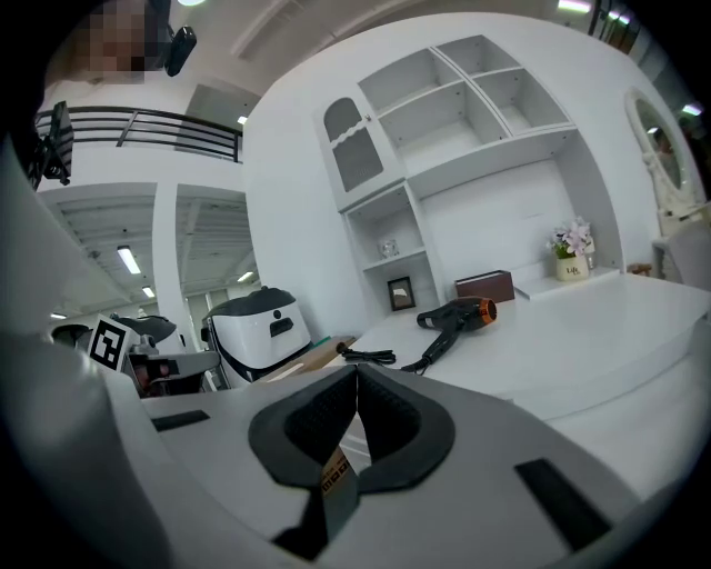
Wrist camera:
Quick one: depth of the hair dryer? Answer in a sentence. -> The camera is 35.9 centimetres from the hair dryer.
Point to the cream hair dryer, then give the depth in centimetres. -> No cream hair dryer in view, so I can't say.
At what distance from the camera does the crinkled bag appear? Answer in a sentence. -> I don't see a crinkled bag.
